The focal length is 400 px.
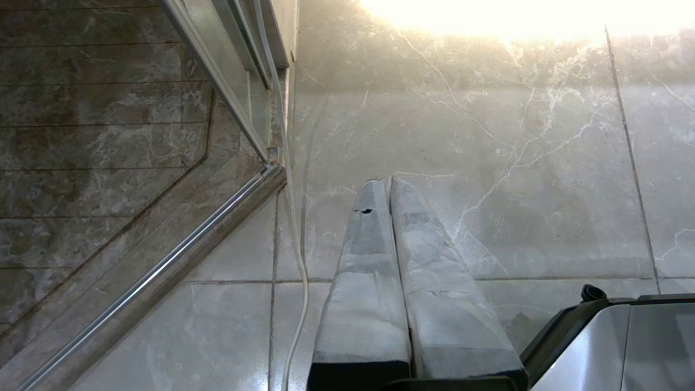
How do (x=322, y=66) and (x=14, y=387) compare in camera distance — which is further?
(x=322, y=66)

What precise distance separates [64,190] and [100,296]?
177 millimetres

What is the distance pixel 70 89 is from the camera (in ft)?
2.107

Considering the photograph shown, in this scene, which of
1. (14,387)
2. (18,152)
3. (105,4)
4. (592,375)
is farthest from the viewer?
(105,4)

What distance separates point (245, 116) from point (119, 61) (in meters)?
0.325

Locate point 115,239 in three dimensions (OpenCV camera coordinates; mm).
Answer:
(-337, 64, 571)

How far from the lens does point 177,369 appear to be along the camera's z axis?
0.541 m

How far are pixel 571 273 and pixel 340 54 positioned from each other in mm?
517

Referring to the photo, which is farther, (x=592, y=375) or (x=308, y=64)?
(x=308, y=64)

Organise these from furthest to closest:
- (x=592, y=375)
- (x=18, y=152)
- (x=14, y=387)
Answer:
(x=18, y=152) → (x=14, y=387) → (x=592, y=375)

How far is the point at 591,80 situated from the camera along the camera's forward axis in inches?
27.08

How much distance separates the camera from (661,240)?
609 millimetres

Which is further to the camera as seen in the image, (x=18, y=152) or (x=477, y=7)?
(x=477, y=7)

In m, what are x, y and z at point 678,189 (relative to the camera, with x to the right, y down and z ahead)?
(0.535, -0.010, 0.632)

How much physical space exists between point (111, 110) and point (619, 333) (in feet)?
2.385

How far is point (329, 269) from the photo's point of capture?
59.1 centimetres

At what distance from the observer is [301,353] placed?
21.82 inches

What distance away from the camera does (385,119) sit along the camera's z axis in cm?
66.2

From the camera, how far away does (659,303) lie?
13.32 inches

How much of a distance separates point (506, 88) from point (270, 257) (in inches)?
19.08

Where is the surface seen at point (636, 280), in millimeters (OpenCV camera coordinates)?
(440, 130, 591)

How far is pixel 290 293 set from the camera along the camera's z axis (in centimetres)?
57.7

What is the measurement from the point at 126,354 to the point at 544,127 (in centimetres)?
73.2
